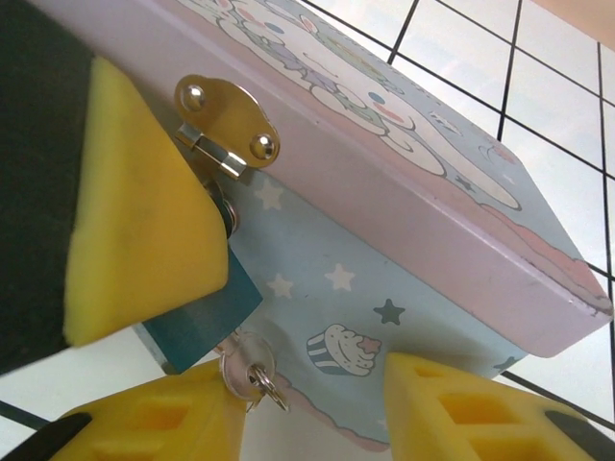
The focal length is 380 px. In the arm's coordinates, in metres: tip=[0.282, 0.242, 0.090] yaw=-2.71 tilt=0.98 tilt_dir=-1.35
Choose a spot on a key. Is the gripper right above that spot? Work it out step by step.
Key: at (246, 355)
Spot straight below the gripper: (297, 382)
Error right in the picture ~ -0.019 m
Error up in the picture ~ 0.002 m
Picture right, in the arm's axes = (cos(yaw), sin(yaw)) = (cos(-2.71), sin(-2.71)) = (-0.908, -0.418)
Picture up, in the arm's axes = (-sin(yaw), cos(yaw)) = (0.418, -0.908)
Move = error right * picture right + error up * picture up = -0.019 * (-0.908, -0.418) + 0.002 * (0.418, -0.908) = (0.018, 0.006) m
Goal = tip + move = (0.282, 0.242) + (0.018, 0.006) = (0.300, 0.248) m
Length of the move = sqrt(0.018**2 + 0.006**2) = 0.019 m
Lined up (within 0.02 m)? 0.019 < 0.02, so yes
